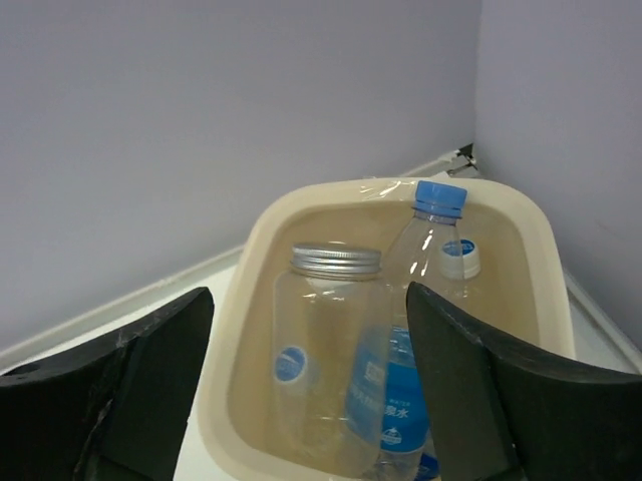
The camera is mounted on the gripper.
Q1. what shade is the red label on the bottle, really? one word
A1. Blue

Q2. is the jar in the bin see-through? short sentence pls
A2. Yes, the jar is clear.

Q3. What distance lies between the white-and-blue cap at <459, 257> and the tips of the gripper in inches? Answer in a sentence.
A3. Measured at the fingertips, my distance to the white-and-blue cap at <459, 257> is 6.0 inches.

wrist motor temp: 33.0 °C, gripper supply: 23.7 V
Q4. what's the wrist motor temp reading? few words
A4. 33.0 °C

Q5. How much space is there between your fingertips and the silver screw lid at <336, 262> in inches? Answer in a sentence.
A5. Distance from the claw tips to the silver screw lid at <336, 262> is estimated at 5.4 inches.

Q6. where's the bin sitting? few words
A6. In a corner between plain grey walls

